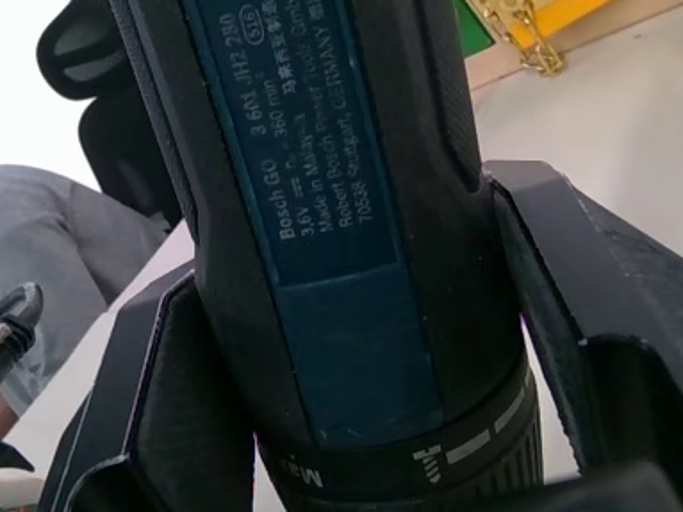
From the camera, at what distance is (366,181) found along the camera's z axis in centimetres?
6.4

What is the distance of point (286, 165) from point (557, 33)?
1.230ft

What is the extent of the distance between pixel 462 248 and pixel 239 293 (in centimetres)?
2.3

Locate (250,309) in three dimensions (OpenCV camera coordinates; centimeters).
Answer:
(-0.9, 0.5, 7.1)

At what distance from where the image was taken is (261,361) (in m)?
0.074

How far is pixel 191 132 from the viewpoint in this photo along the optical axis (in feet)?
0.206

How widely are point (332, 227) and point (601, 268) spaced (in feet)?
0.079

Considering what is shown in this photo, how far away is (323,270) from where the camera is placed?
0.221 feet

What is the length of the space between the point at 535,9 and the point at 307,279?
359mm

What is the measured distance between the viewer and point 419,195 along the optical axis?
0.217 ft

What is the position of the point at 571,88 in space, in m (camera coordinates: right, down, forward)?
(0.133, -0.097, 0.405)

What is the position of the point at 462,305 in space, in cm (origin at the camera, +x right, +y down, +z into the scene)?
(1.2, 0.5, 7.2)

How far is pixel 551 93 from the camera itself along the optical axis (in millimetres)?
411

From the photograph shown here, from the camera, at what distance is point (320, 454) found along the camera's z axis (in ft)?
0.254

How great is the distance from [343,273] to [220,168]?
0.61 inches

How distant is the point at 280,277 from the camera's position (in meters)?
0.068

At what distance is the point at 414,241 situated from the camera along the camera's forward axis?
0.067m
